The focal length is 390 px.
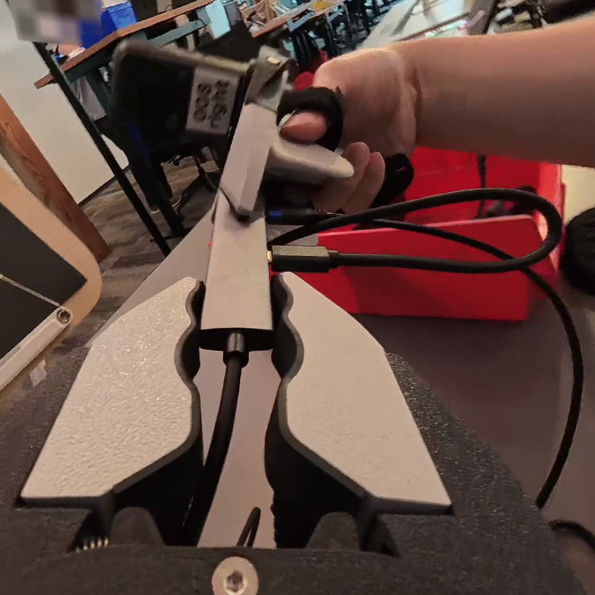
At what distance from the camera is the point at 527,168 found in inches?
17.41

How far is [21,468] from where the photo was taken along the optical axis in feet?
0.193

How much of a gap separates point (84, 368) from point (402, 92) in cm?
25.5

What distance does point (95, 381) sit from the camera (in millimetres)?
78

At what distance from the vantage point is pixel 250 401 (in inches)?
14.04

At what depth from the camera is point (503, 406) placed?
291mm

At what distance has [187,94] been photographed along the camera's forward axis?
9.85 inches

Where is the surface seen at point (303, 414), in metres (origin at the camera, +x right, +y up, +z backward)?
(0.000, -0.023, -0.078)

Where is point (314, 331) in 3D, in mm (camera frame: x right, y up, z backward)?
(3, -9, -102)

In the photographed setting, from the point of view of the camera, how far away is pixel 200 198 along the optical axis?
322.0 centimetres

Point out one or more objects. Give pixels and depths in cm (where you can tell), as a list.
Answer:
- hub (239, 270): 13.0 cm
- usb-c cable (426, 262)

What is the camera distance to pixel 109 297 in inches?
93.16
